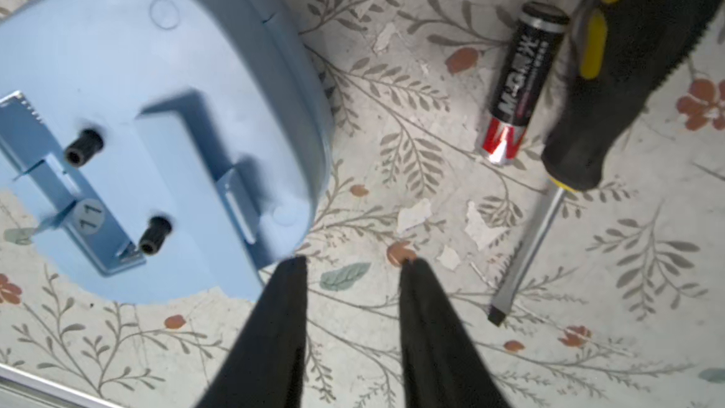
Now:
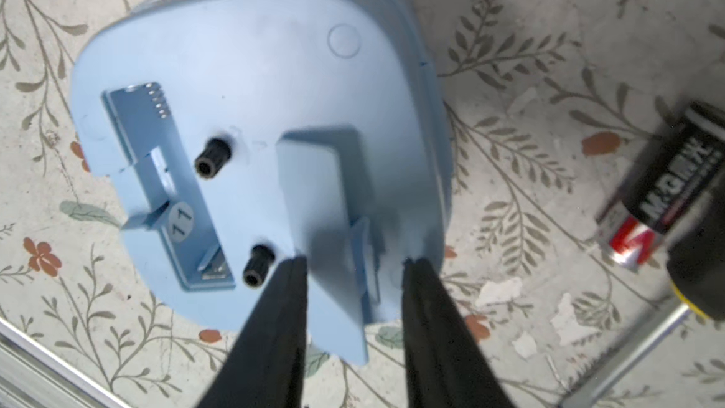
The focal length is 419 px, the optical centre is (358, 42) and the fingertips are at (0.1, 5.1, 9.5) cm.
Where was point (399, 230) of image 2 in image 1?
[264, 173]
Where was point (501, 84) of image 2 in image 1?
[362, 26]
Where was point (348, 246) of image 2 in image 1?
[219, 199]
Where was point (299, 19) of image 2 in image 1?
[119, 4]
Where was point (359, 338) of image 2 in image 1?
[255, 279]
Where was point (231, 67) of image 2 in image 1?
[77, 61]
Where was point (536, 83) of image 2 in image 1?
[392, 19]
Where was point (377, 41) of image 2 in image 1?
[193, 8]
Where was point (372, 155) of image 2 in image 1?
[219, 111]
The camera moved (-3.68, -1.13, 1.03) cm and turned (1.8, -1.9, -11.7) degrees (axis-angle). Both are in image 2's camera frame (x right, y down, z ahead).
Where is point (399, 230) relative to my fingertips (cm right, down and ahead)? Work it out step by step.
Match in image 1: (264, 173)
Lens distortion: small
Without the rotation = (264, 173) rotated by (-1.8, 1.9, 11.7) degrees = (252, 166)
Shift in x = 252 - 399 = -147 px
Pixels from centre = 252 - 358 = -106 px
Depth = (focal length × move right - pixels from centre × move ahead) / shift = (419 × (-3.68) - (-106) × 1.03) / (-147) = (-1541.92 - (-109.18)) / (-147) = -1432.74 / (-147) = 9.7 cm
Right of the camera ≈ 0.9 cm
Down from the camera ≈ 4.1 cm
Offset = (right, down, depth) - fingertips = (0.9, 4.1, 9.7) - (0.1, 5.1, 9.5) = (0.8, -1.0, 0.2) cm
If I closed now, would that point be between the fingertips? maybe
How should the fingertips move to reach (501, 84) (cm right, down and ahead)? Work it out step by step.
Match in image 1: (362, 26)
Lens distortion: small
Without the rotation = (362, 26) rotated by (-1.8, 1.9, 11.7) degrees = (378, 42)
Shift in x = 378 - 501 = -123 px
Pixels from centre = 378 - 358 = 20 px
Depth = (focal length × move right - pixels from centre × move ahead) / shift = (419 × (-3.68) - 20 × 1.03) / (-123) = (-1541.92 - 20.6) / (-123) = -1562.52 / (-123) = 12.7 cm
Right of the camera = (x - centre x) × depth / focal length = (501 - 358) × 12.7 / 419 = 4.3 cm
Down from the camera = (y - centre y) × depth / focal length = (84 - 42) × 12.7 / 419 = 1.3 cm
Offset = (right, down, depth) - fingertips = (4.3, 1.3, 12.7) - (0.1, 5.1, 9.5) = (4.2, -3.8, 3.2) cm
If I closed now, would that point be between the fingertips? no
